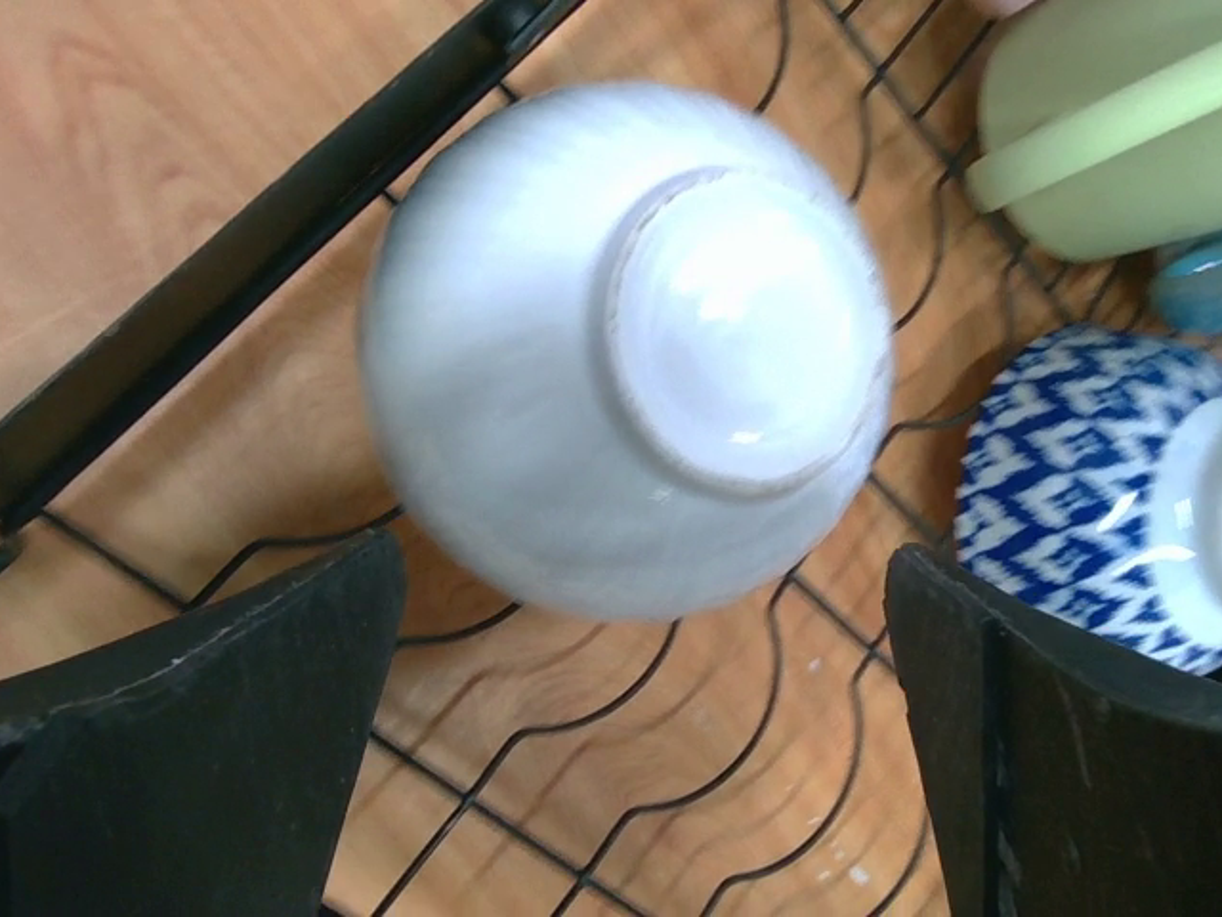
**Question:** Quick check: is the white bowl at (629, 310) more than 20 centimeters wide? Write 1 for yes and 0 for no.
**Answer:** 0

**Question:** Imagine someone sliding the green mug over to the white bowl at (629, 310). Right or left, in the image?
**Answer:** left

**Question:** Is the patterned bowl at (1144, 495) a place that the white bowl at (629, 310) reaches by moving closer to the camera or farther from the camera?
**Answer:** farther

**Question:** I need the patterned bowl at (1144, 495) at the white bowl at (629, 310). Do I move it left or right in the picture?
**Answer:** left

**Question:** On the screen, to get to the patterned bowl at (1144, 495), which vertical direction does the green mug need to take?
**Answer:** down

